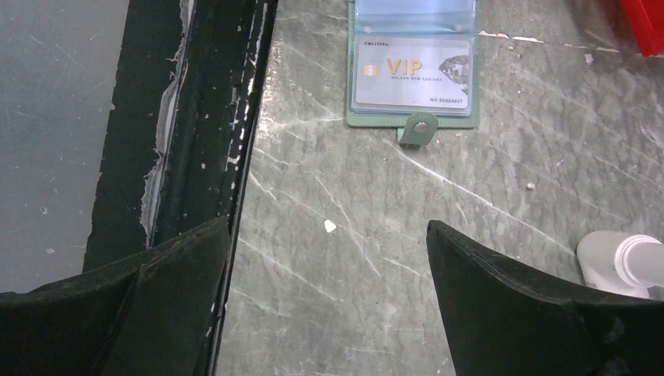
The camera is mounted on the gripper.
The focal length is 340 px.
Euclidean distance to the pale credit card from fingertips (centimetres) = 17
